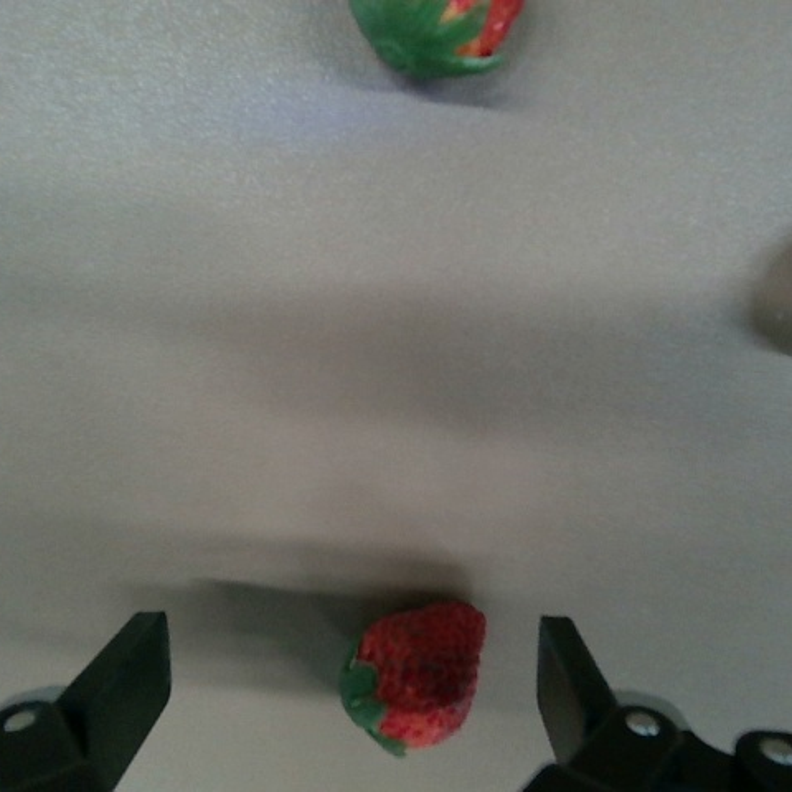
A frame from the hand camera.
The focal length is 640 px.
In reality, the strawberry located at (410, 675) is 3.1 centimeters wide.
